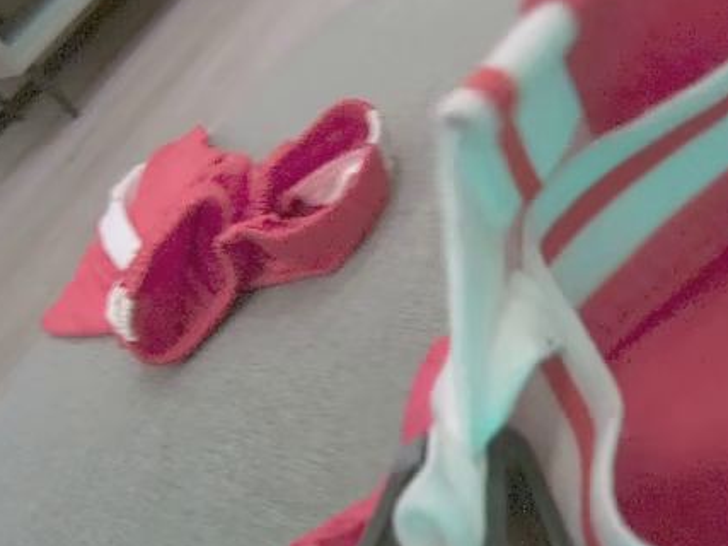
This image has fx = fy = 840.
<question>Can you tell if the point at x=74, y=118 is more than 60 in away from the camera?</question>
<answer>Yes</answer>
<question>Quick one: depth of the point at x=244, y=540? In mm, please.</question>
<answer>Roughly 300 mm</answer>
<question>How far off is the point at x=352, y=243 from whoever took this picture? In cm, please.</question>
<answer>Roughly 36.7 cm</answer>
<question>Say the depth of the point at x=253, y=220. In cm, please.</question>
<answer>Roughly 39.1 cm</answer>
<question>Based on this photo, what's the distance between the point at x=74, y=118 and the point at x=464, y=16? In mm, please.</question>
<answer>Roughly 1745 mm</answer>
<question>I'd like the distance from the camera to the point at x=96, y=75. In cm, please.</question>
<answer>Roughly 218.2 cm</answer>
